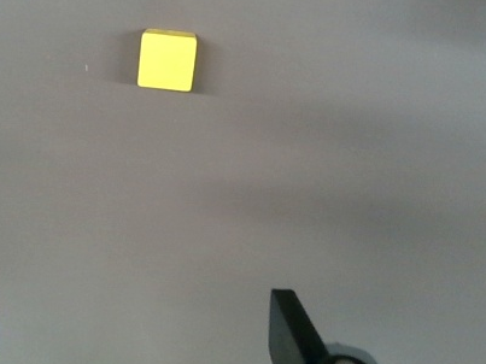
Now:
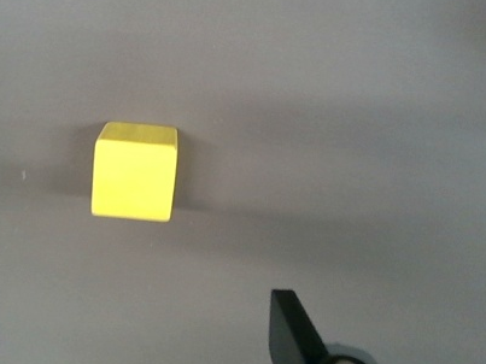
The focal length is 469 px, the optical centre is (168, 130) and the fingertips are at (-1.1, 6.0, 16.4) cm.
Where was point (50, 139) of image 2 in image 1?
[105, 41]
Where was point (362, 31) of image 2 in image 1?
out of view
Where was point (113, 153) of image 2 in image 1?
[153, 43]
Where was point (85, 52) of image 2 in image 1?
out of view
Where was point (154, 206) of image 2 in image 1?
[180, 82]
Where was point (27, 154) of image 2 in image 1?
[88, 52]
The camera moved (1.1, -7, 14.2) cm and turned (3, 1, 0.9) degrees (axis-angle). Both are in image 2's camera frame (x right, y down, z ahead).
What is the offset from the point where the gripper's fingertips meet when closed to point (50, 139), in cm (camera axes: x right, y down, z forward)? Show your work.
Same point in image 1: (105, 41)
Lens distortion: small
Corrected for the turn = (105, 41) rotated by (-3, -1, -0.9) degrees = (96, 67)
Parallax in y = 67 − 139 = -72 px
Pixels from centre = 67 − 130 = -63 px
Depth = (focal length × move down − pixels from centre × move ahead) ÷ parallax = (469 × (-7) − (-63) × 14.2) ÷ (-72) = (-3283 − (-894.6)) ÷ (-72) = -2388.4 ÷ (-72) = 33.2 cm
Right of the camera = (x − centre x) × depth ÷ focal length = (50 − 168) × 33.2 ÷ 469 = -8.4 cm
Down from the camera = (y − centre y) × depth ÷ focal length = (139 − 130) × 33.2 ÷ 469 = 0.6 cm
Offset = (right, down, depth) − fingertips = (-8.4, 0.6, 33.2) − (-1.1, 6.0, 16.4) = (-7.3, -5.4, 16.8) cm
Between the fingers? no
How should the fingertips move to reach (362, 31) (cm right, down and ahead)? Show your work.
Same point in image 1: out of view, so can't triangulate
Depth by eye ≈ 30.7 cm
Right of the camera = (x − centre x) × depth ÷ focal length = (362 − 168) × 30.7 ÷ 469 = 12.7 cm
Down from the camera = (y − centre y) × depth ÷ focal length = (31 − 130) × 30.7 ÷ 469 = -6.5 cm
Offset = (right, down, depth) − fingertips = (12.7, -6.5, 30.7) − (-1.1, 6.0, 16.4) = (13.8, -12.5, 14.3) cm
Between the fingers? no
